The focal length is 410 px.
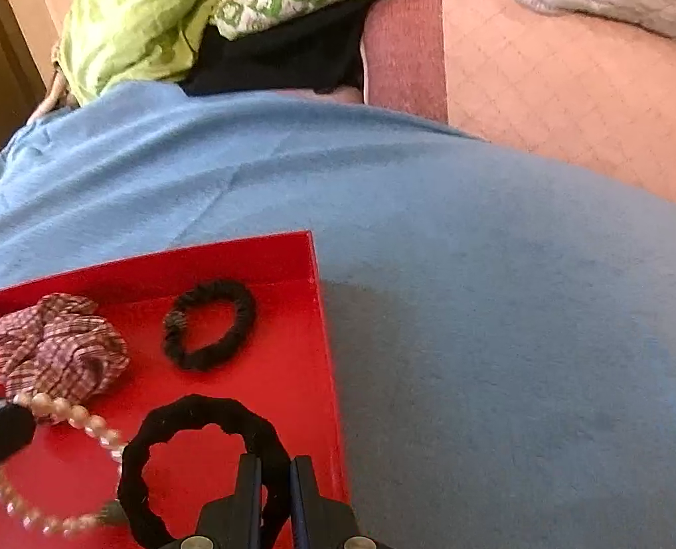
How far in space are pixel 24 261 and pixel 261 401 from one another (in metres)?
0.251

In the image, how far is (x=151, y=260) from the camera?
0.216m

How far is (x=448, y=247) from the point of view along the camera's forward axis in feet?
0.864

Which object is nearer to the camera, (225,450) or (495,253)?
(225,450)

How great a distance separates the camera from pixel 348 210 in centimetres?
29.8

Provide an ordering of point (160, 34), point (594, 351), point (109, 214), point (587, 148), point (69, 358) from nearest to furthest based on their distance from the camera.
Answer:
point (69, 358), point (594, 351), point (109, 214), point (587, 148), point (160, 34)

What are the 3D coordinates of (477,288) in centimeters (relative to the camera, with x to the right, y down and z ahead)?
(8.4, 0.5, 23.5)

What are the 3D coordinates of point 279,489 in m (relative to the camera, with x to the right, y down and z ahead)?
(-0.015, 0.060, 0.102)

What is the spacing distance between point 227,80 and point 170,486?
1.611 ft

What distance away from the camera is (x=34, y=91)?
0.767 metres

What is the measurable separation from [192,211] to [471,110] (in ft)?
1.032

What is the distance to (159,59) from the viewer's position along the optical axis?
1.523 feet

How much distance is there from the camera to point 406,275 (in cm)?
24.5

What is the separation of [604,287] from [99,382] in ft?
1.022

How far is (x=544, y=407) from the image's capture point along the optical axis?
17.5cm

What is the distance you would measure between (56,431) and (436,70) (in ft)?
1.545

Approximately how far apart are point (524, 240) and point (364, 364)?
0.157 metres

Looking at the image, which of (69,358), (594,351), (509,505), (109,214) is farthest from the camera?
(109,214)

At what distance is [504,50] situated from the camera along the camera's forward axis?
0.368 metres

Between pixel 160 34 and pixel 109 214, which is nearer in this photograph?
pixel 109 214

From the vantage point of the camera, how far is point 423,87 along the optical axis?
42.5 centimetres

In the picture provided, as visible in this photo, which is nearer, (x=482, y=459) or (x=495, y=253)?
(x=482, y=459)

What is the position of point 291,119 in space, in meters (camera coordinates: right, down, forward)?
(-0.043, -0.166, 0.409)
